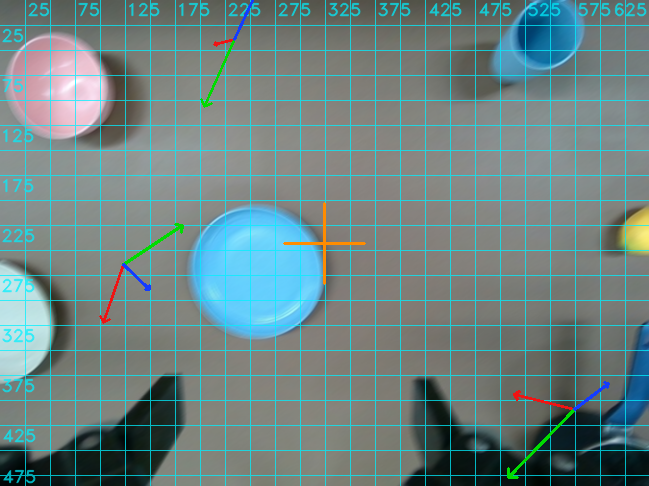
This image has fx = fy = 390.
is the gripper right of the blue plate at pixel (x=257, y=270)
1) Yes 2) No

1)

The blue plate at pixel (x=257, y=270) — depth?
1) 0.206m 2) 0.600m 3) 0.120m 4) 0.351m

2)

